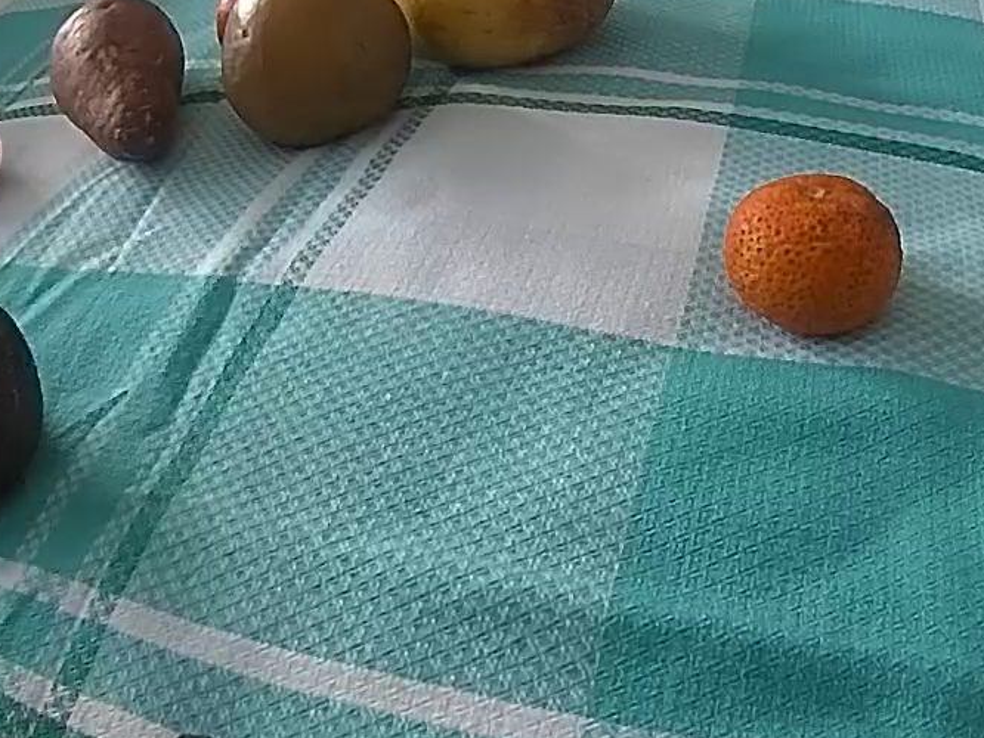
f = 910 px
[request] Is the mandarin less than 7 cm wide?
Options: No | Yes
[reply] Yes
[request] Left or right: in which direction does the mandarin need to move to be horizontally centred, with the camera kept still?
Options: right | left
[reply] left
